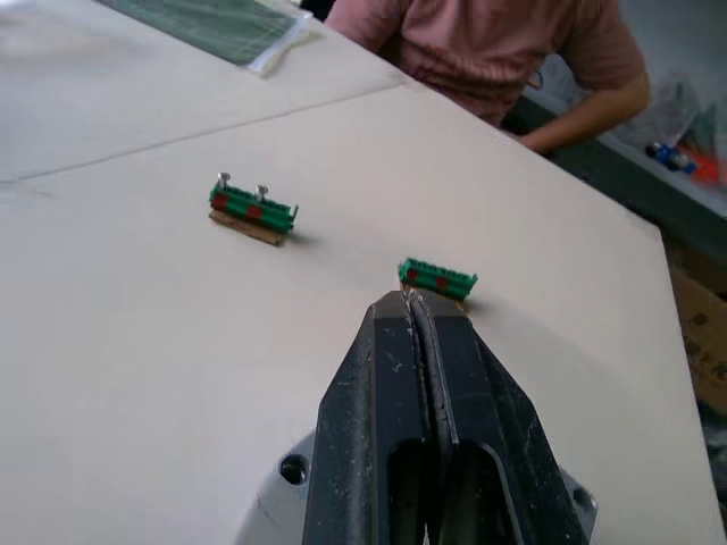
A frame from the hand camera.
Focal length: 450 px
From where the picture was taken, the point at 347,359 is about 0.07 m away.
In the depth comparison of the point at 287,250 and the point at 281,49, the closer one is the point at 287,250.
Of the point at 7,327 and the point at 275,40, the shallower in depth is the point at 7,327.
In this image, the depth of the point at 141,21 is roughly 0.40 m.
The distance between the lens and the point at 319,252 is 0.27 m.
The real-world distance between the point at 7,327 and the point at 281,49 is approximately 0.42 m.
